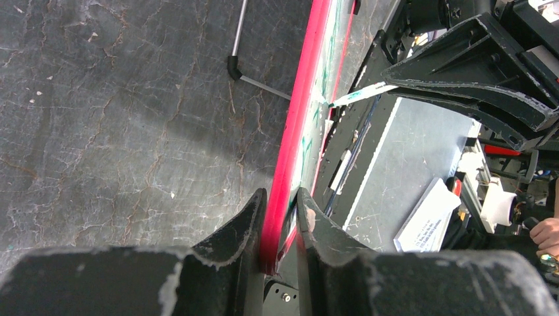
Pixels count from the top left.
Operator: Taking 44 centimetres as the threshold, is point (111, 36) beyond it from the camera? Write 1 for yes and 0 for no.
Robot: 0
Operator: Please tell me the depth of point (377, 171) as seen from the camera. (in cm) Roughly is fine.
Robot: 52 centimetres
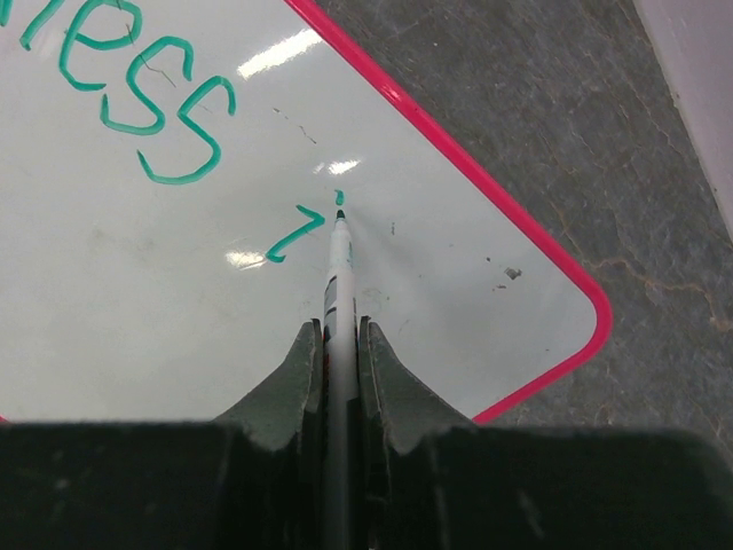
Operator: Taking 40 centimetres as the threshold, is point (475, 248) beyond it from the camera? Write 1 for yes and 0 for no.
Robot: 0
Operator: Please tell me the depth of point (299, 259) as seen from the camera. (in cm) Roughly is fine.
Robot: 21 centimetres
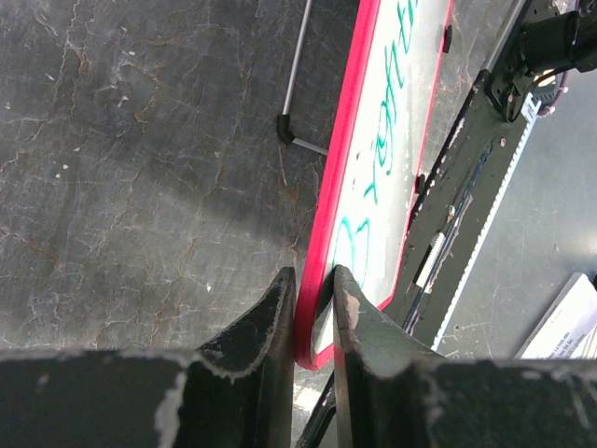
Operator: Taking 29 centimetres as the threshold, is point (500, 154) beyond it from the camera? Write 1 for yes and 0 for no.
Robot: 1
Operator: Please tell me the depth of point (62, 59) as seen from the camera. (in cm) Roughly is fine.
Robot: 26 centimetres
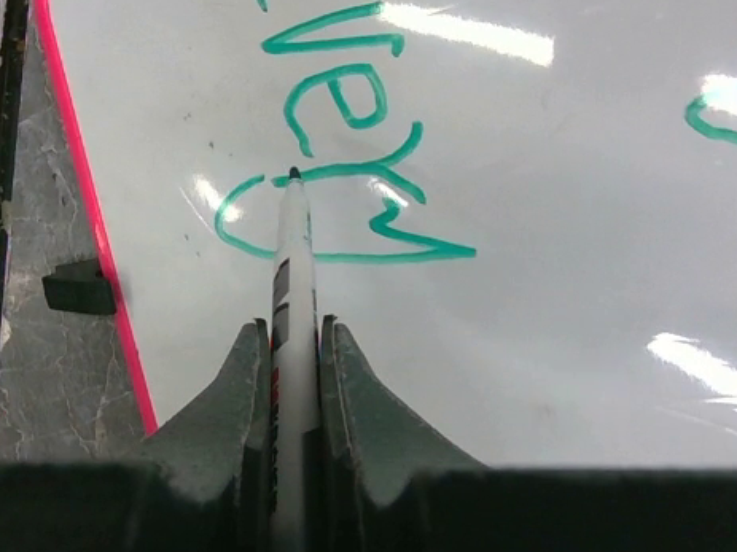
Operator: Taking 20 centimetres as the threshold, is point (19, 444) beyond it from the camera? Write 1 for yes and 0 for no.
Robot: 1
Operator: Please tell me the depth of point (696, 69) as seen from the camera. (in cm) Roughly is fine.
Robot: 17 centimetres
